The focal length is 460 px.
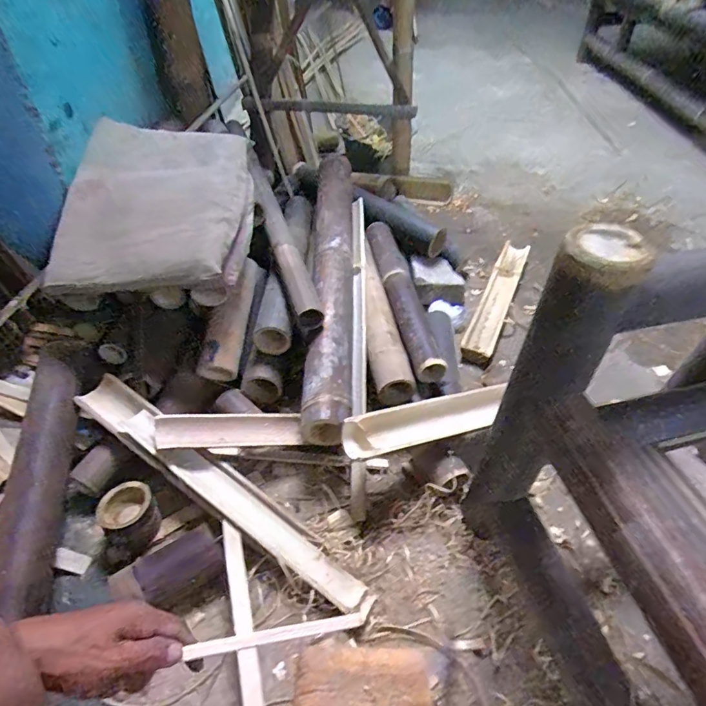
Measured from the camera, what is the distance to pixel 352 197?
1.087 m

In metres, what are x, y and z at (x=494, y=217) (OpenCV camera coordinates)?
(0.431, -0.411, 1.407)

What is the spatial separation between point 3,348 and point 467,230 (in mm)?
1134

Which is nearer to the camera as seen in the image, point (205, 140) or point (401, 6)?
point (205, 140)

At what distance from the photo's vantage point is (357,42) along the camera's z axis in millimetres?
2214

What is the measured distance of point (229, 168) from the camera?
0.881 m

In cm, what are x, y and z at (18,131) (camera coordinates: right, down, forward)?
(-47.9, -31.7, 66.2)

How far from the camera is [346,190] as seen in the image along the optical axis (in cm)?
109.5

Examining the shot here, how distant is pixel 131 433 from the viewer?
72.5 centimetres

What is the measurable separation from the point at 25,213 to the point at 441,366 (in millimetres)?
786

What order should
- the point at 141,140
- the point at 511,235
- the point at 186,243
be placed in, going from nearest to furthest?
the point at 186,243
the point at 141,140
the point at 511,235

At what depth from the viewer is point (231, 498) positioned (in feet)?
2.318

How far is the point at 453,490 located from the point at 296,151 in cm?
111.5

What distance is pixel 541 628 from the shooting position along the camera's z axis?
623 mm

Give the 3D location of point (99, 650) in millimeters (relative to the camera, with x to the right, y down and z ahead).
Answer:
(-210, 245, 382)

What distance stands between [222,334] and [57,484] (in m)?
0.341

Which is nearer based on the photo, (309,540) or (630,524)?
(630,524)

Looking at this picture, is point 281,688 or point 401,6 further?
point 401,6

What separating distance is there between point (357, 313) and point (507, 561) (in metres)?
0.474

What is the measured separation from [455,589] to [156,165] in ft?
2.881

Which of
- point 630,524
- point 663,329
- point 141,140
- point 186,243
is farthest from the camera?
point 663,329

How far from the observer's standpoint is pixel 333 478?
2.525 ft

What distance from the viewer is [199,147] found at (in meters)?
0.903
